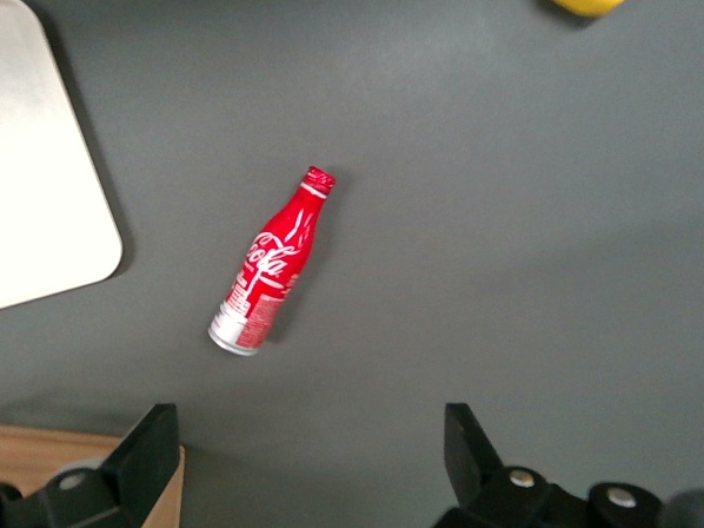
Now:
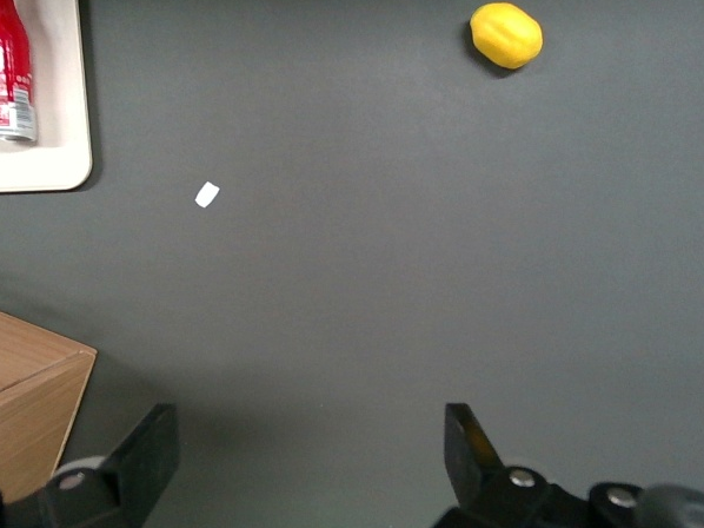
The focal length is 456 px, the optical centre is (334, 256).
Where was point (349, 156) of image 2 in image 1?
[422, 162]
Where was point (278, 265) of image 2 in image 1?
[366, 306]
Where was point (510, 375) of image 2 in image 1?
[642, 361]
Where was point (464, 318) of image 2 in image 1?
[583, 313]
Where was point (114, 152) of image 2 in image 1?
[144, 221]
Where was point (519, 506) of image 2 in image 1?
on the gripper
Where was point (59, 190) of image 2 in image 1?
[95, 282]
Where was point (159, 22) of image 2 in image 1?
[158, 51]
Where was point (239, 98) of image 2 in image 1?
[278, 122]
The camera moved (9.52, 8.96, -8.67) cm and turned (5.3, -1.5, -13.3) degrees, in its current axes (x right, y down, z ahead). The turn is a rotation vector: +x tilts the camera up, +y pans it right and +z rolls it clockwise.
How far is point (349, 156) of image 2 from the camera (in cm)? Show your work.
Same point in image 1: (422, 162)
Lens distortion: small
Corrected for the turn = (422, 162) rotated by (-5.3, 1.5, 13.3) degrees = (448, 228)
Parallax in x = 448 - 349 = 99 px
Pixels from centre = 448 - 334 = 114 px
Depth = (focal length · move right - pixels from centre · move ahead) / parallax = (456 · 9.52 - 114 · (-8.67)) / 99 = (4341.12 - (-988.38)) / 99 = 5329.5 / 99 = 53.8 cm
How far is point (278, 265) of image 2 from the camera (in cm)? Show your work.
Same point in image 1: (366, 306)
Lens distortion: small
Corrected for the turn = (366, 306) rotated by (-5.3, 1.5, 13.3) degrees = (361, 357)
Parallax in y = 357 - 265 = 92 px
Pixels from centre = 357 - 256 = 101 px
Depth = (focal length · move down - pixels from centre · move ahead) / parallax = (456 · 8.96 - 101 · (-8.67)) / 92 = (4085.76 - (-875.67)) / 92 = 4961.43 / 92 = 53.9 cm
